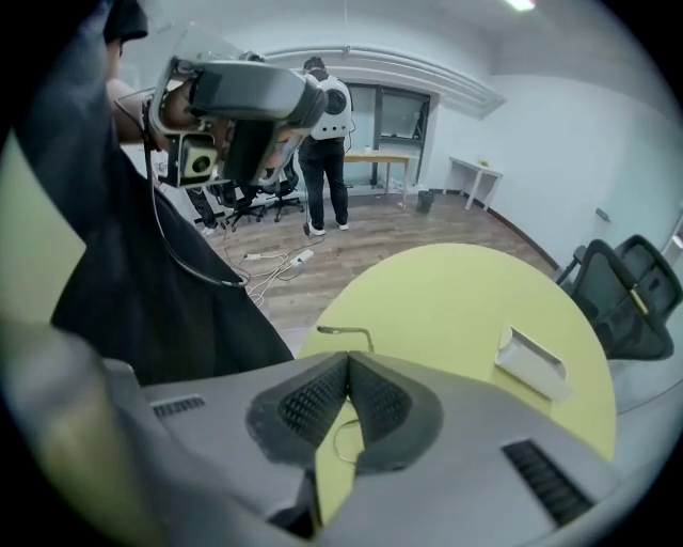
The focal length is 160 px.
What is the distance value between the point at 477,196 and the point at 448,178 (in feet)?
2.09

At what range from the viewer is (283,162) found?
0.12 meters

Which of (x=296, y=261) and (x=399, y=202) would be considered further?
(x=399, y=202)

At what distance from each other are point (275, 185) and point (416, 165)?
249.6 centimetres

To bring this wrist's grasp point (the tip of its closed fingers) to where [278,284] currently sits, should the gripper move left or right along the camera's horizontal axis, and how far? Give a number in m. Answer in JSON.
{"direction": "left", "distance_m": 0.560}

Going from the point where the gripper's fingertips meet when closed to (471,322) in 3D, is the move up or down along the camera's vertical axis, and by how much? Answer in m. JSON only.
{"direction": "down", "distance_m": 0.038}

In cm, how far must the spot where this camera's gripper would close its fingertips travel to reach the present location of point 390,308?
18.8

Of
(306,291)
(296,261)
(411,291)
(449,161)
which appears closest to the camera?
(411,291)

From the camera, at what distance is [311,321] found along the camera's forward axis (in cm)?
103.8

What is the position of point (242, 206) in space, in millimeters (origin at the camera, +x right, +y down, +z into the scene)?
(-1426, -895, 1894)

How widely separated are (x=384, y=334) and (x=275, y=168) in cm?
26.0

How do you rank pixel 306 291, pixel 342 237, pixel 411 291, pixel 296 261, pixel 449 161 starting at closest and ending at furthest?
pixel 411 291 → pixel 306 291 → pixel 296 261 → pixel 342 237 → pixel 449 161

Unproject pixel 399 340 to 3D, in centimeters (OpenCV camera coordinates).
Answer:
(8.3, 10.7, 23.4)

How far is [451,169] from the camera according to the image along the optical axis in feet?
7.79

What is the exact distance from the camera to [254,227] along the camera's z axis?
6.430 feet

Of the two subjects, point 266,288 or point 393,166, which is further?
point 393,166

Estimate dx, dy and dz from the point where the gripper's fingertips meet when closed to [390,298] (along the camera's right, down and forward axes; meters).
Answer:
(0.087, -0.004, 0.183)

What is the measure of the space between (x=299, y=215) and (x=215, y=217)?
1449 millimetres

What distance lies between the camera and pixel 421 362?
206 millimetres

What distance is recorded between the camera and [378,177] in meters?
2.59

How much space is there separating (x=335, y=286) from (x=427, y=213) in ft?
5.90

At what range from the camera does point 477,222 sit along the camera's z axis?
195.9 cm

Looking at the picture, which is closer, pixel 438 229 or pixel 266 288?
pixel 266 288

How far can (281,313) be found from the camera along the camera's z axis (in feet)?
3.54

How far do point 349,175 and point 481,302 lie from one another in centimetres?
291.4

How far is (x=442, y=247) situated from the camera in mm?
388

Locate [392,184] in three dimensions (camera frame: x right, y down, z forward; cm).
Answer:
(80.9, -155.6, 259.1)
